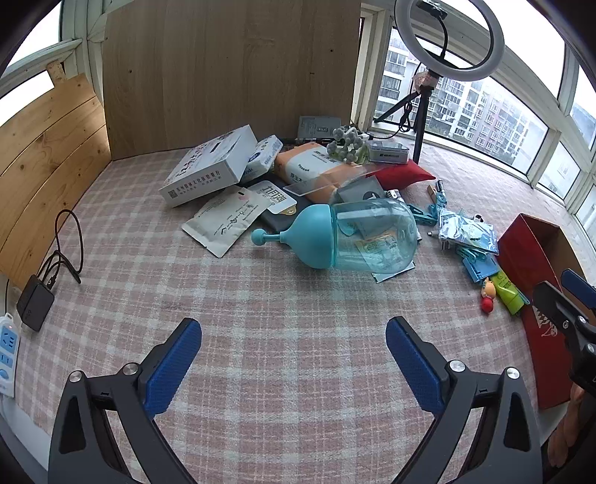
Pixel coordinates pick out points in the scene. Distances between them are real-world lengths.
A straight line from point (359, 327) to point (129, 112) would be 572 mm long.
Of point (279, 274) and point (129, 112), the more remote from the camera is point (129, 112).
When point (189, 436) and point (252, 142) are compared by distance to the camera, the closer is point (189, 436).
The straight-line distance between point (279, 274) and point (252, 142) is 204 mm.
